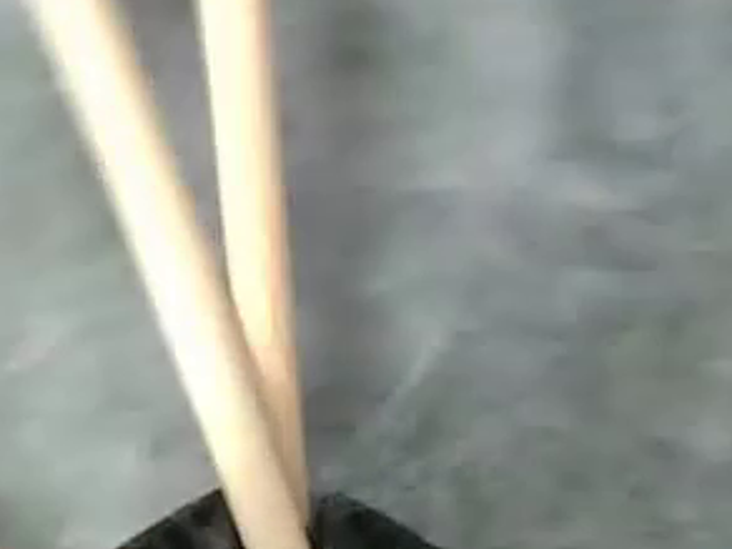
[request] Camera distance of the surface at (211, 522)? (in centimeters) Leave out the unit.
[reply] 12
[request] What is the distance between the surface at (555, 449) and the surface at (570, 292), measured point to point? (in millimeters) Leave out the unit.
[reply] 19
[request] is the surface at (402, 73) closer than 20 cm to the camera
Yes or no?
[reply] Yes
